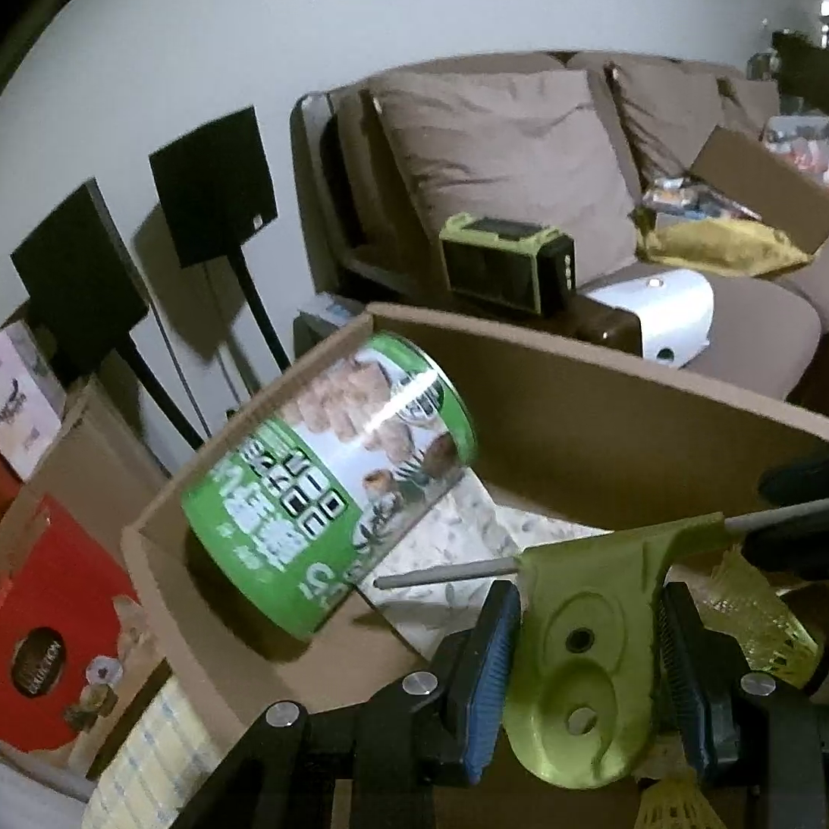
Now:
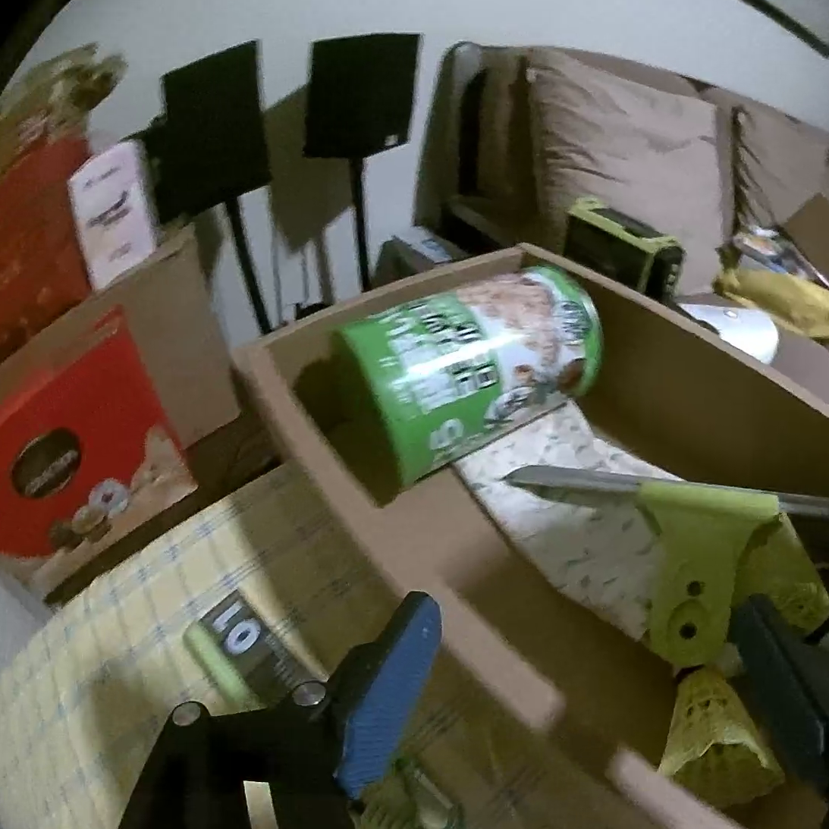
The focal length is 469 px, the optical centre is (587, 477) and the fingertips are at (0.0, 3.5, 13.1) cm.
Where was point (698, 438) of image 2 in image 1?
[623, 469]
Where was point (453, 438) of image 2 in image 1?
[328, 579]
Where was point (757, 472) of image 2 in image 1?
[694, 488]
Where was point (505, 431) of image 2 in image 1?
[393, 540]
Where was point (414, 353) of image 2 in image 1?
[248, 509]
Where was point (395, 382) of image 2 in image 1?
[238, 550]
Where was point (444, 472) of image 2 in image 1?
[350, 600]
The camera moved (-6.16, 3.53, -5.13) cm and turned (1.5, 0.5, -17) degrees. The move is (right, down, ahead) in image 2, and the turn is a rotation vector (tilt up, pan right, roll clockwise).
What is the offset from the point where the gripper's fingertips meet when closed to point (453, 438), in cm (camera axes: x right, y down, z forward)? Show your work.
Match in image 1: (328, 579)
Lens distortion: too large to triangulate
Depth by eye ≈ 24.1 cm
Right of the camera ≈ -7.1 cm
Down from the camera ≈ -2.1 cm
From the fingertips = (right, down, depth) − fingertips = (-7.1, -2.1, 24.1) − (0.0, 3.5, 13.1) = (-7.1, -5.6, 11.0) cm
Between the fingers? no
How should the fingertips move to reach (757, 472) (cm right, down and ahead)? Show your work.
Match in image 1: (694, 488)
Lens distortion: too large to triangulate
Depth by eye ≈ 29.4 cm
Right of the camera ≈ 11.2 cm
Down from the camera ≈ -0.3 cm
From the fingertips = (right, down, depth) − fingertips = (11.2, -0.3, 29.4) − (0.0, 3.5, 13.1) = (11.2, -3.8, 16.3) cm
Between the fingers? no
